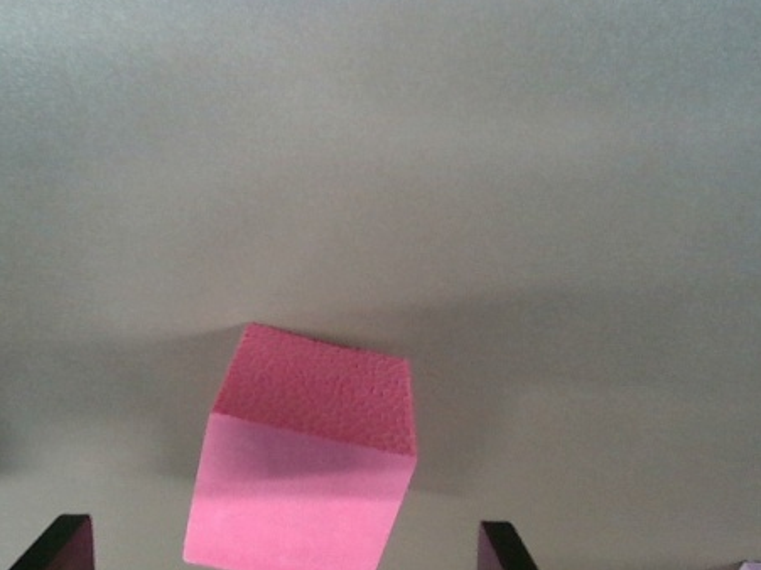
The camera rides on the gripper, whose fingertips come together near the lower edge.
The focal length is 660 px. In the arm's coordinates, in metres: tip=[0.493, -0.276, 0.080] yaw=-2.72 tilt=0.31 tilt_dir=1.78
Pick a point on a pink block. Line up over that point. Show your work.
Pink block: at (309, 447)
Going straight down, the gripper lands at: (298, 480)
Offset right in the image ≈ 0.003 m
Offset up in the image ≈ 0.012 m
Image right, in the arm's axes = (cos(yaw), sin(yaw)) = (cos(-2.72), sin(-2.72)) = (-0.912, -0.409)
Image up, in the arm's axes = (-sin(yaw), cos(yaw)) = (0.409, -0.912)
Move = offset right · image right + offset up · image up = 0.003 · (-0.912, -0.409) + 0.012 · (0.409, -0.912) = (0.002, -0.012) m
Goal = tip + move = (0.493, -0.276) + (0.002, -0.012) = (0.495, -0.288) m
Distance to move = √(0.002² + (-0.012)²) = 0.012 m
Lined up before the move (within 0.02 m)? 0.012 < 0.02, so yes
